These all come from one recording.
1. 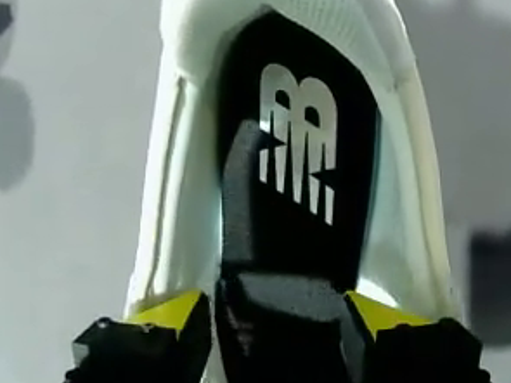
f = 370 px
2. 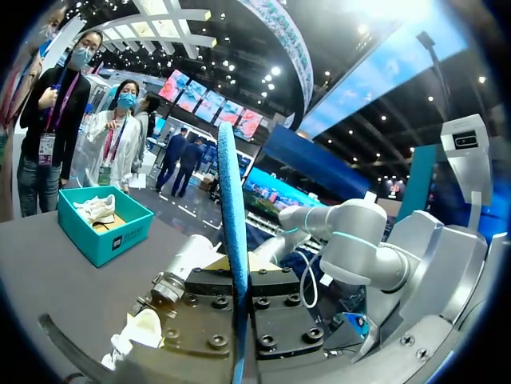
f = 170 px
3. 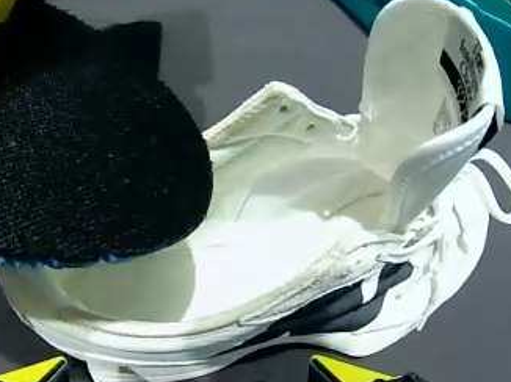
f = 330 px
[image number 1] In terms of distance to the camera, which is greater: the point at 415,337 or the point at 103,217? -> The point at 103,217.
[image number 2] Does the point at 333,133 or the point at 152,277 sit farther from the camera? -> The point at 333,133.
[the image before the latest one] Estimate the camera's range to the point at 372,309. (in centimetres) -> 31.5 centimetres.
